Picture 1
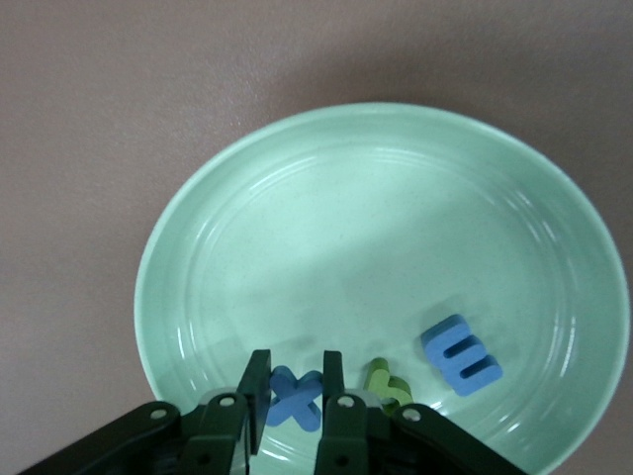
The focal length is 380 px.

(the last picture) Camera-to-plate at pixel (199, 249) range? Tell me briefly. Roughly 0.170 m.
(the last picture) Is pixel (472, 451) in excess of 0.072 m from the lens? yes
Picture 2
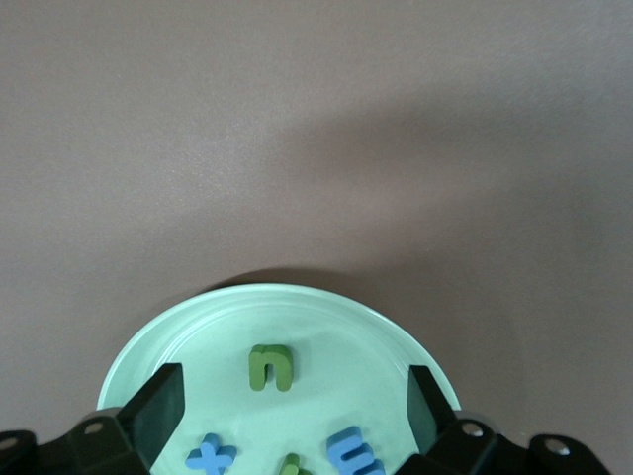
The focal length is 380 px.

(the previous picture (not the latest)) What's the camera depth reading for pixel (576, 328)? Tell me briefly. About 0.158 m.
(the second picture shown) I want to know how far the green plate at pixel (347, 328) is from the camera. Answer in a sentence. The camera is 0.207 m from the green plate at pixel (347, 328).
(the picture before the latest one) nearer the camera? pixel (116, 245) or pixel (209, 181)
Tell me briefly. Pixel (209, 181).
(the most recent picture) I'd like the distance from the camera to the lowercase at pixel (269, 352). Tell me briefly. The camera is 0.205 m from the lowercase at pixel (269, 352).
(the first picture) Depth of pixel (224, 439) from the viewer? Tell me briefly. 0.092 m.
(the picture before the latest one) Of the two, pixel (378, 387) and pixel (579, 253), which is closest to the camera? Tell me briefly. Pixel (579, 253) is the nearer one.
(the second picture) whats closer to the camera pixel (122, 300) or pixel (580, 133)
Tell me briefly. Pretty sure it's pixel (580, 133).
